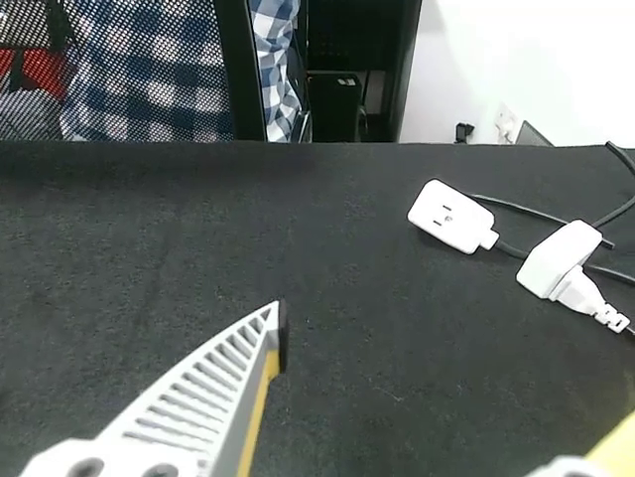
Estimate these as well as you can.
Query: For my depth test, please say which of the surface at x=100, y=252 and the surface at x=190, y=77 is the farther object.
Result: the surface at x=190, y=77
Query: Is the surface at x=241, y=79 in front of the surface at x=162, y=270, as seen from the camera? Write 1 for yes and 0 for no.
Result: 0
Query: How far from the camera would you say the surface at x=527, y=385 is (centimetres)?
Result: around 21.7 centimetres
Query: What distance separates the surface at x=601, y=353 from the camera (centimetres)?
Result: around 23.2 centimetres
Query: From the camera, how far is the surface at x=462, y=253 (centimetres)?
Result: around 29.0 centimetres
Query: In the actual world, the surface at x=190, y=77 is how far from the surface at x=100, y=252 (centimetres)?
Result: around 24.1 centimetres
